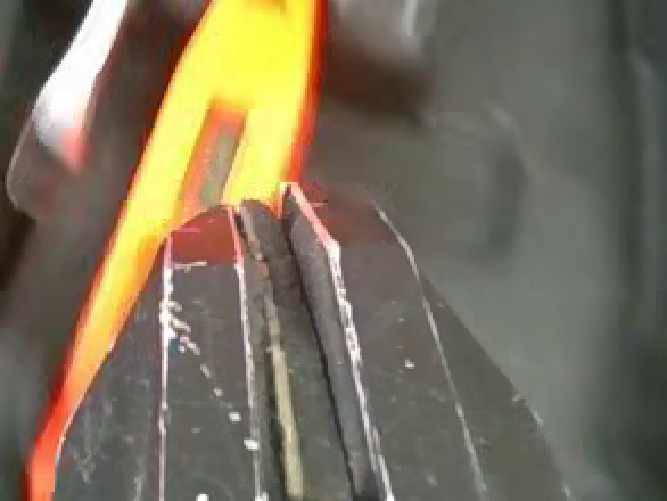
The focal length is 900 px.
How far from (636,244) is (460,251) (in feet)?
0.082

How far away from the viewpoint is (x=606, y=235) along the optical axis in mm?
132

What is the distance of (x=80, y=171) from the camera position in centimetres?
11.0

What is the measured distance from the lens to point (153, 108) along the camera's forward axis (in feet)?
0.380

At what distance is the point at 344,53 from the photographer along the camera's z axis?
0.123 meters

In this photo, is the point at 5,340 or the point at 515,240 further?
the point at 515,240

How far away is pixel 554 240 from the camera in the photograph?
131mm

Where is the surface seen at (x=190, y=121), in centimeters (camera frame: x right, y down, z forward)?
(-1.7, -1.6, 10.7)

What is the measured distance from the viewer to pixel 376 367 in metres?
0.065

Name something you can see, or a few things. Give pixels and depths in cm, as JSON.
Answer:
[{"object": "slim orange tester screwdriver", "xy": [228, 124], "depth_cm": 11.0}]

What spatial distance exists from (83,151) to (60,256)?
0.014m

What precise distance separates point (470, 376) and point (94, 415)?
26mm

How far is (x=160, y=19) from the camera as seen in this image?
118 mm

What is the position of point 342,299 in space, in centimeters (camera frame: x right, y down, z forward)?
(0.1, 0.4, 6.9)

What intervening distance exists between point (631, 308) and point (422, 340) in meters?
0.069

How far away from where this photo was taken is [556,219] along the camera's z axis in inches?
5.20

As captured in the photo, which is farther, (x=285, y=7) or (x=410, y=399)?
(x=285, y=7)
